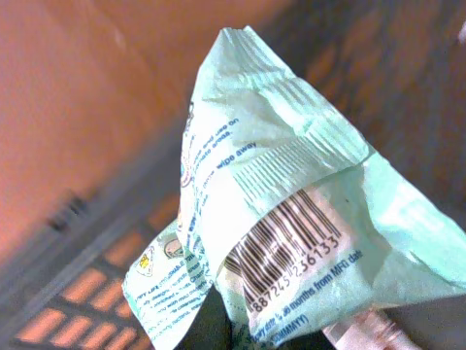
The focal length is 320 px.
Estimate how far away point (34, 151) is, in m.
0.252
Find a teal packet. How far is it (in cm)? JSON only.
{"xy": [318, 241], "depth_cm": 7.2}
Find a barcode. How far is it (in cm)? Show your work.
Position in the image: (294, 228)
Endpoints: (258, 223), (298, 275)
Size in pixels = sqrt((298 - 258)^2 + (275 - 223)^2) = 66 px
Real size ≈ 1.5 cm
Depth = focal length * real size / size in pixels = 320 * 1.5 / 66 = 7.3 cm
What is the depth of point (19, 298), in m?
0.184
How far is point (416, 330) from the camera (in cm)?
28.5
